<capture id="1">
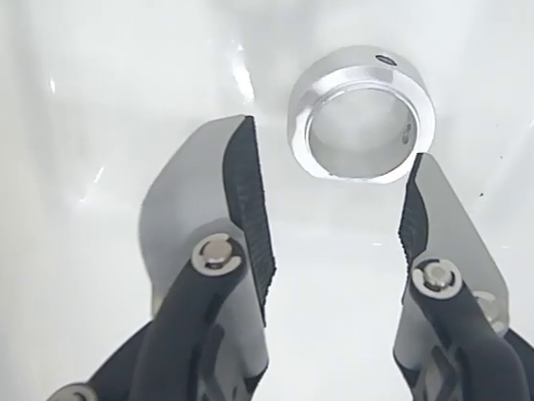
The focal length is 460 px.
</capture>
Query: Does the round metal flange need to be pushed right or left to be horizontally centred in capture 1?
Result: Left.
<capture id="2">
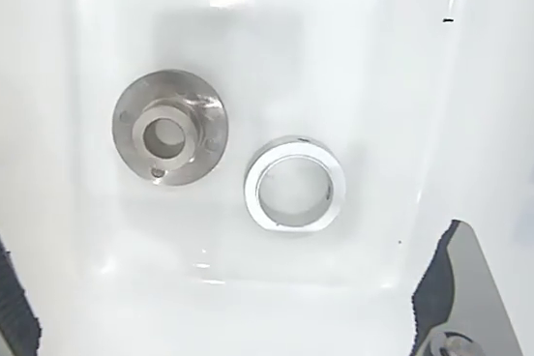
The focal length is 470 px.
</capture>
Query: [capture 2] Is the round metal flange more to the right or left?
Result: Left.
